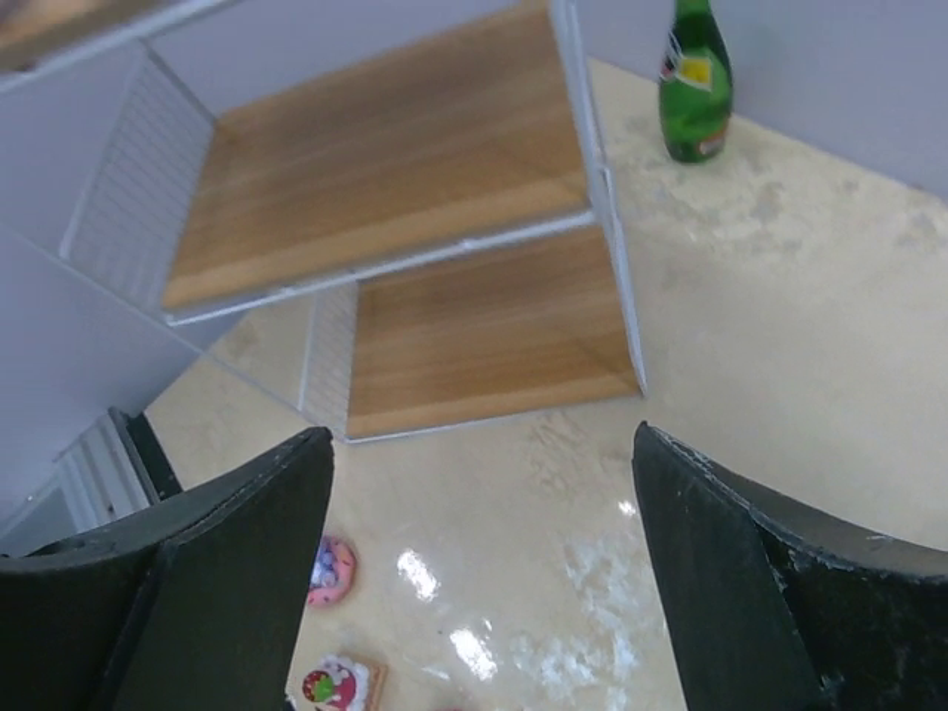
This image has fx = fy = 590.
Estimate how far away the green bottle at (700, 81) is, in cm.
52.4
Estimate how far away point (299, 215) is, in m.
0.377
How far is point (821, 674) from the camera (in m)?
0.067
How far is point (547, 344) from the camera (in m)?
0.551
